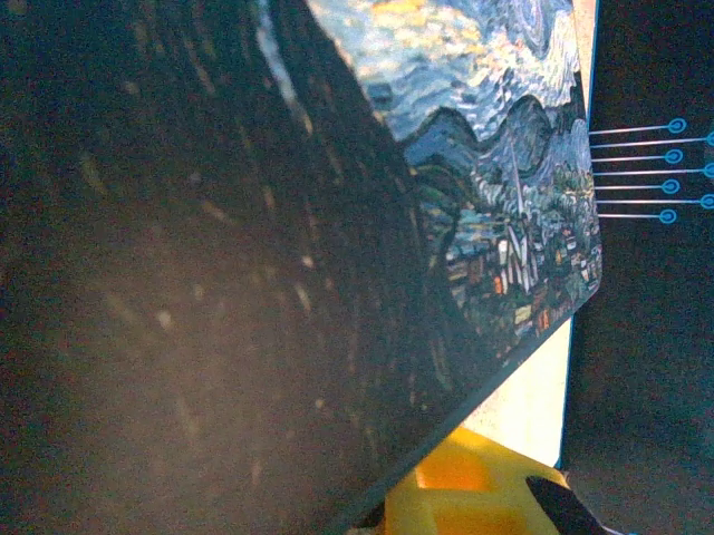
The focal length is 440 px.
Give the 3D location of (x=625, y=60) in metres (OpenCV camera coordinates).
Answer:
(0.348, -0.268, 0.557)

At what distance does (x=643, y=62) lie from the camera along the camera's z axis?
54.6cm

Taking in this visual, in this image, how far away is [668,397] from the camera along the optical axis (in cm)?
54.2

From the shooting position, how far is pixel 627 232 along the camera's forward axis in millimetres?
563

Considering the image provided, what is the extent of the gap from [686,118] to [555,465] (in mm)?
472

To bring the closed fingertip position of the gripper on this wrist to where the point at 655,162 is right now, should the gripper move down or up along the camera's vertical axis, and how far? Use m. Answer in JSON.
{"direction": "up", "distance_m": 0.166}

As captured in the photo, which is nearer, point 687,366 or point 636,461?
point 687,366

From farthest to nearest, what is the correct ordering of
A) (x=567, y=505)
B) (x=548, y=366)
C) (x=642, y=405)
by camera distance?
(x=642, y=405) → (x=548, y=366) → (x=567, y=505)

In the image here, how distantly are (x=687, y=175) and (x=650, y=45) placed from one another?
172 mm

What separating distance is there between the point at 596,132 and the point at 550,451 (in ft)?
1.376

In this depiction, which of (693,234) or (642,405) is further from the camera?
(642,405)

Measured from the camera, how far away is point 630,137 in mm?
557

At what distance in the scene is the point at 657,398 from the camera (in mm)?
549

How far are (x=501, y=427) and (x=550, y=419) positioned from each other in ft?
0.601

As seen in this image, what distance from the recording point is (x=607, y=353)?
1.910 ft

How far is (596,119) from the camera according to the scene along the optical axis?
22.82 inches

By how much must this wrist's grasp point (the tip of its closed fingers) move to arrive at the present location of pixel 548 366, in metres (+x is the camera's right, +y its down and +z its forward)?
(0.209, 0.075, 0.382)

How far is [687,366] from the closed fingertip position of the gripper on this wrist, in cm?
60.3

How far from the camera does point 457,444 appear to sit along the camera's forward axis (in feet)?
0.231

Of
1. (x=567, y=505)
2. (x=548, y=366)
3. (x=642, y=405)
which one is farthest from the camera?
(x=642, y=405)

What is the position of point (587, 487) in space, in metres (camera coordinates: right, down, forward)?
(0.323, 0.310, 0.602)

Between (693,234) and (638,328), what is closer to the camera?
(693,234)

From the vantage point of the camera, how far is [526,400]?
0.413 meters

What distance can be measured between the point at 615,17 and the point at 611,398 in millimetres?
505

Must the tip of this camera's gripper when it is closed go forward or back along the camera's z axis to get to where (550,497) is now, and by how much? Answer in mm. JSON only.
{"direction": "back", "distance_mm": 37}

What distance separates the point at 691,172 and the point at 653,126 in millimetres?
73

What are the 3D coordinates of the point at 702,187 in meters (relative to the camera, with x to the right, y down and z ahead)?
(0.413, -0.095, 0.514)
